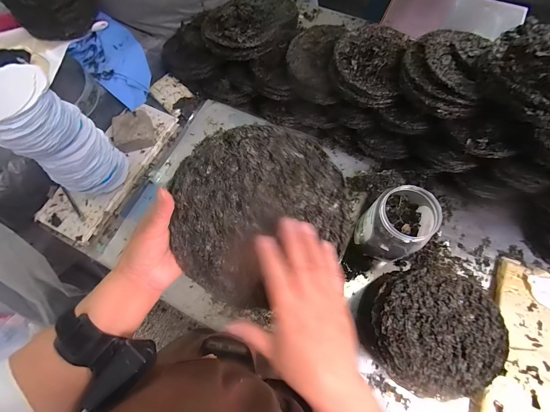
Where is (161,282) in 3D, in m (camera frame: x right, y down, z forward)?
(-0.126, 0.085, 0.294)

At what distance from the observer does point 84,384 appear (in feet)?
0.849

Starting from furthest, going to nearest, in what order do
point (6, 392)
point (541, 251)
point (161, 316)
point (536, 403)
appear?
1. point (161, 316)
2. point (541, 251)
3. point (536, 403)
4. point (6, 392)

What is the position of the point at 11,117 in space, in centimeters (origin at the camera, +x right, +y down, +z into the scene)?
(-47.3, -15.9, 47.4)

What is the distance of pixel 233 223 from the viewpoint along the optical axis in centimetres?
28.3

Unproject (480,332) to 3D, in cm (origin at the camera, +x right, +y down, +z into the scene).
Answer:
(35.4, 21.8, 45.6)

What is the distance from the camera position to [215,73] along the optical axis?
788mm

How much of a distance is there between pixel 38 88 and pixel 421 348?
0.824 meters

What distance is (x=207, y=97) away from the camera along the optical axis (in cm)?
82.9

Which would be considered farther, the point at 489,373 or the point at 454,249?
the point at 454,249

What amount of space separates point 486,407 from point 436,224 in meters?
0.405

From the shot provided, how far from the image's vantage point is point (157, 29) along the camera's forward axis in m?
0.867

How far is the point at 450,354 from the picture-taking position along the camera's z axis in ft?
1.469

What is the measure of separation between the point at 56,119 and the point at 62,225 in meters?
0.327

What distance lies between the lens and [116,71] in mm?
750

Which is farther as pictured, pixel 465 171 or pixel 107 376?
pixel 465 171

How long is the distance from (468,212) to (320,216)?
60.7 centimetres

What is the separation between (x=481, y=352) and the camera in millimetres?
446

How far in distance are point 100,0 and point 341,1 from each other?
4.606ft

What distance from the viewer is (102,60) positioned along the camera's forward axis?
0.752 metres

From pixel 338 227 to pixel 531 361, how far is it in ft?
2.046

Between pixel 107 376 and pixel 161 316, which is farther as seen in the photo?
pixel 161 316

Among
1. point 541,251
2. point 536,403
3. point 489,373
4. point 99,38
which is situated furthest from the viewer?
point 99,38
